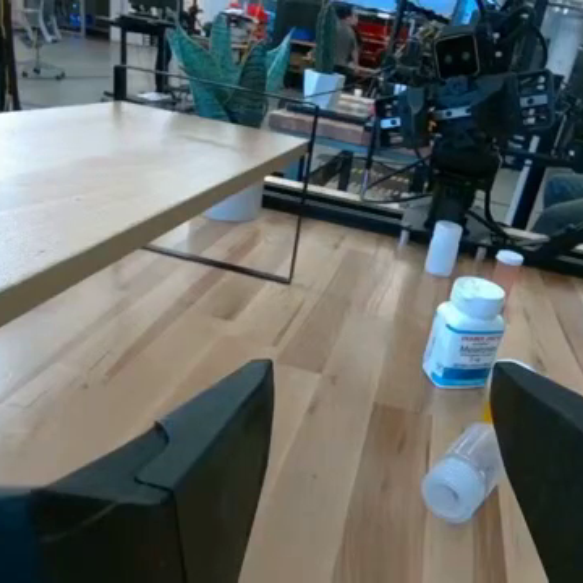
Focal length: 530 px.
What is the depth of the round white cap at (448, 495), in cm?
30.0
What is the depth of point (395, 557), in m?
0.271
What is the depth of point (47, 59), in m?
4.310
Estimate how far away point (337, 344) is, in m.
0.455
